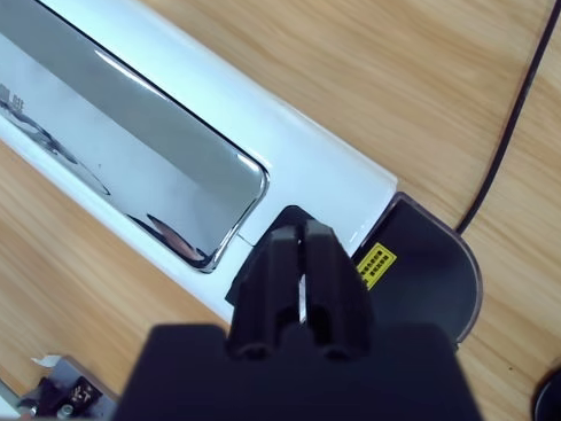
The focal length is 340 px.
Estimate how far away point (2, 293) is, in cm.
43.1
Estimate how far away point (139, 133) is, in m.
0.131
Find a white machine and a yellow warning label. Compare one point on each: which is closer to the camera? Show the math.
White machine: pixel (176, 150), depth ≈ 13.0 cm
Yellow warning label: pixel (376, 262), depth ≈ 17.1 cm
Compare the depths: 13.0 < 17.1
Closer: white machine
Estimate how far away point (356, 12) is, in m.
0.313
